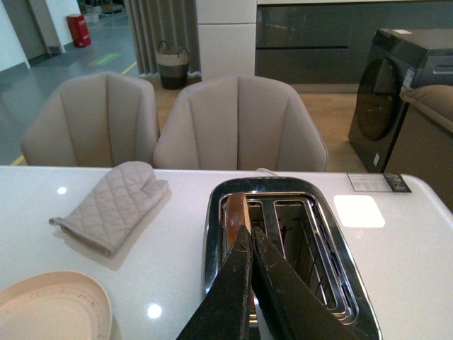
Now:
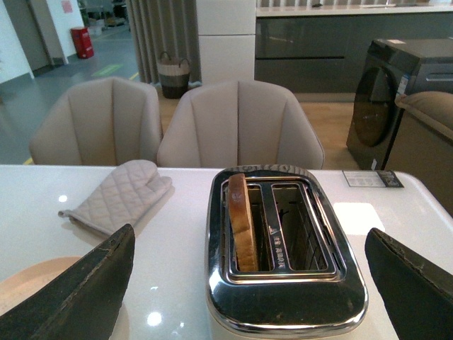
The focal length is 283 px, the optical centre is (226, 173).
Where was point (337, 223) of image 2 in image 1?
[346, 248]
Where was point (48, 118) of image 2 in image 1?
[40, 115]
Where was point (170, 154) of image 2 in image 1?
[167, 155]
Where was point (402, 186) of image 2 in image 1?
[410, 191]
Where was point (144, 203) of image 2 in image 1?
[138, 210]
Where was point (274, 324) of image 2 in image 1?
out of view
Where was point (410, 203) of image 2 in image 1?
[418, 209]
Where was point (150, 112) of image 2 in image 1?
[146, 109]
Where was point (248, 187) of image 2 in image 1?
[249, 204]
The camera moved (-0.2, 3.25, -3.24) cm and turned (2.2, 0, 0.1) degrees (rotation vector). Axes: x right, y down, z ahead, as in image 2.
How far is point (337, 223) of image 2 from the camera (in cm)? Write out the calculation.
Match in image 1: (346, 248)
Lens distortion: small
With the camera's turn undone = (346, 248) rotated by (-2.2, 0, -0.1) degrees = (347, 260)
Parallax in y = 260 - 223 = 37 px
Pixels from centre = 260 - 173 = 87 px
Depth = (focal length × move down - pixels from centre × move ahead) / parallax = (283 × 3.25 - 87 × (-3.24)) / 37 = (919.75 - (-281.88)) / 37 = 1201.63 / 37 = 32.5 cm
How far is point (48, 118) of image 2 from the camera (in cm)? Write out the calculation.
Match in image 1: (40, 115)
Lens distortion: small
With the camera's turn undone = (40, 115) rotated by (-2.2, 0, -0.1) degrees = (41, 127)
Parallax in y = 127 - 118 = 9 px, too small to triangulate
Estimated depth ≈ 91.2 cm
